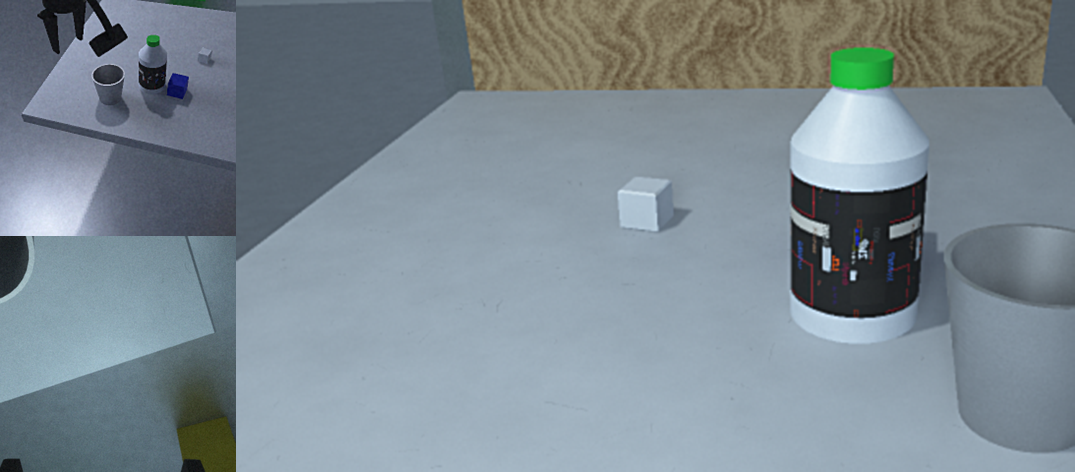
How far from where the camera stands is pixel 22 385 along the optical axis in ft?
1.193

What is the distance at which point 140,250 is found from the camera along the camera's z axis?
0.852 feet

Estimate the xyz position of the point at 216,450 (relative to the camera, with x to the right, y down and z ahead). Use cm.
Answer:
(40.9, 40.1, 142.3)

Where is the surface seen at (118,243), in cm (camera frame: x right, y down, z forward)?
(0.0, -8.4, 25.5)

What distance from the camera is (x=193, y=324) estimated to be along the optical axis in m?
0.314

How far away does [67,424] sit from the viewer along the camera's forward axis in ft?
4.968

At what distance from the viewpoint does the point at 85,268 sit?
10.56 inches

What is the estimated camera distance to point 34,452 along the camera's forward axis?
1.666m

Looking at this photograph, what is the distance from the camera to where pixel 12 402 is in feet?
4.539

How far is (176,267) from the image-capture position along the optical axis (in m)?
0.272

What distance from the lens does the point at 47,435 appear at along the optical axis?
1.564m
